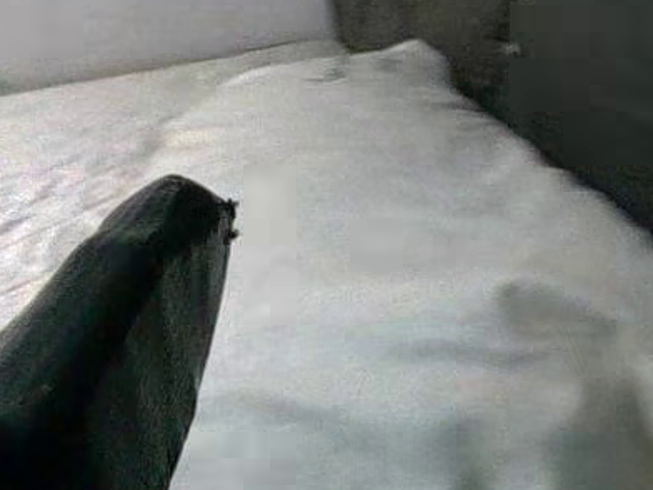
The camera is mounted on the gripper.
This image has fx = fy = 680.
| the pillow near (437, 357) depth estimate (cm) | 26.1 |
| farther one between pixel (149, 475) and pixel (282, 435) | pixel (282, 435) |
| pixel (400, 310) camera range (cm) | 27.6 |
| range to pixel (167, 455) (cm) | 8.3 |
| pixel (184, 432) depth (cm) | 8.9 |
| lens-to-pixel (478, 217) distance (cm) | 31.2 |
